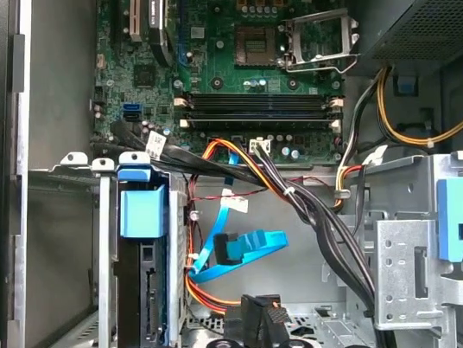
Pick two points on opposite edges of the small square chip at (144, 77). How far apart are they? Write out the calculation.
Actual span ≈ 2.2 cm
Edges: (144, 65), (144, 87)
Span in pixels = 87 - 65 = 22 px
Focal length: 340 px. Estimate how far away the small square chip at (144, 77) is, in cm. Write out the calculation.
Depth = focal length * actual span / span in pixels = 340 * 2.2 / 22 = 34.0 cm
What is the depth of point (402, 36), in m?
0.272
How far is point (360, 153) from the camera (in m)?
0.348
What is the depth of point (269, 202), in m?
0.353
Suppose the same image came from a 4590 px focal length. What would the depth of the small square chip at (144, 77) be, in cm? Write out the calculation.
Depth = focal length * actual span / span in pixels = 4590 * 2.2 / 22 = 459.0 cm
